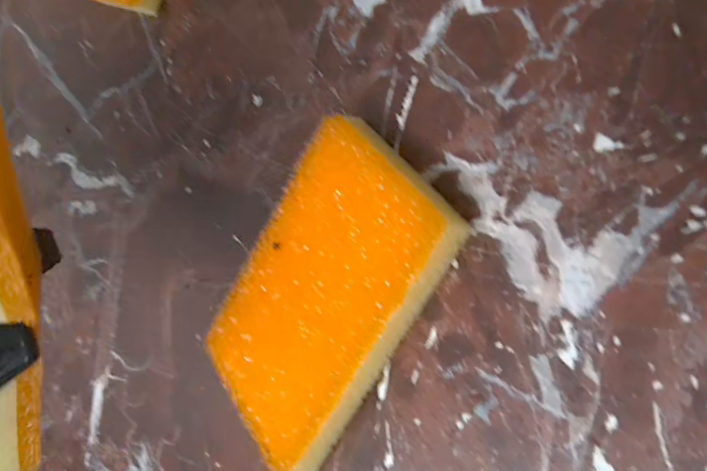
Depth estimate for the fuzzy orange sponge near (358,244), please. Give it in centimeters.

24.7 centimeters

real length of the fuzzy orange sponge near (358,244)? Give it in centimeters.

11.7 centimeters

